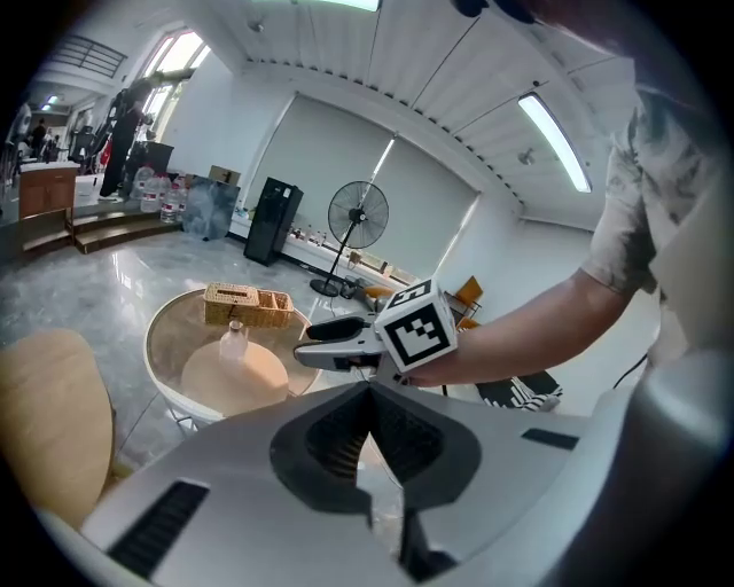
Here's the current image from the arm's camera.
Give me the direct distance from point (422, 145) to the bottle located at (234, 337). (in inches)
My estimate is 139.9 in.
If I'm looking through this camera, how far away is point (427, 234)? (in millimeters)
The camera is 3045 mm from point (427, 234).
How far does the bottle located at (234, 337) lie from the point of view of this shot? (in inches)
16.2 in or so.
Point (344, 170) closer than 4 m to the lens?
yes
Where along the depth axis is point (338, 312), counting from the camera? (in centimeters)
It's about 208.2 cm away.
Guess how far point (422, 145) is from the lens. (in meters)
Somewhere near 2.360 m.
